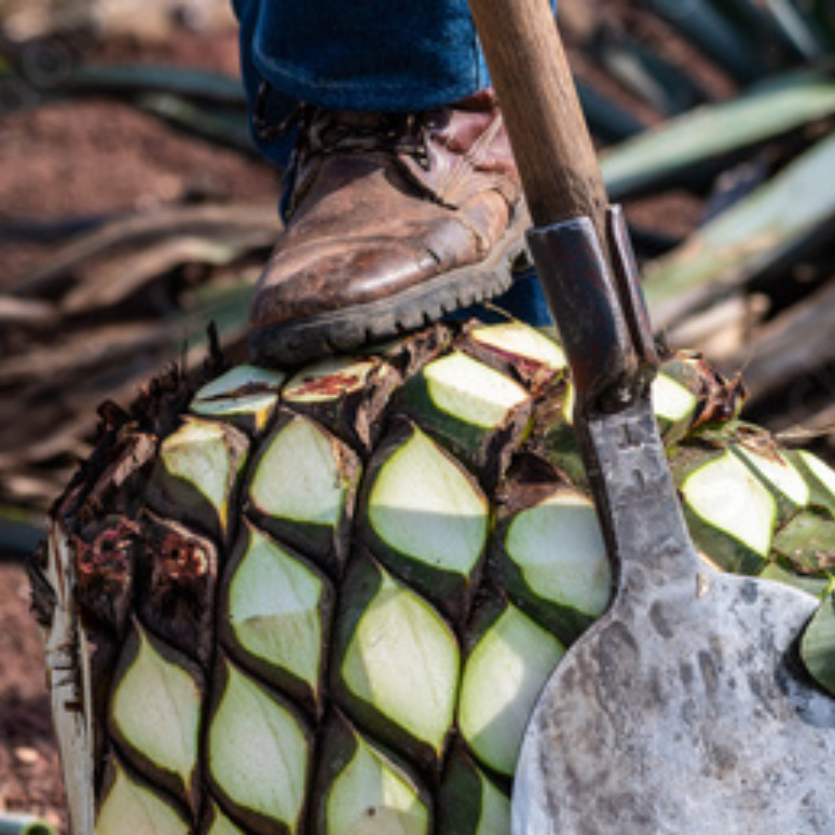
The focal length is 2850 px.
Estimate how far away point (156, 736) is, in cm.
134.8
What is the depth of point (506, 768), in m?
1.34
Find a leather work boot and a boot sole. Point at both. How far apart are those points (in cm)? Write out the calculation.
Leather work boot: at (389, 228), depth ≈ 155.8 cm
Boot sole: at (389, 309), depth ≈ 147.1 cm
Difference across the image ≈ 5.2 cm
Depth difference = 155.8 - 147.1 = 8.7 cm
Distance = √(difference across the image² + depth difference²) = √(5.2² + 8.7²) = 10.1 cm
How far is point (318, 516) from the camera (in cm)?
136.5
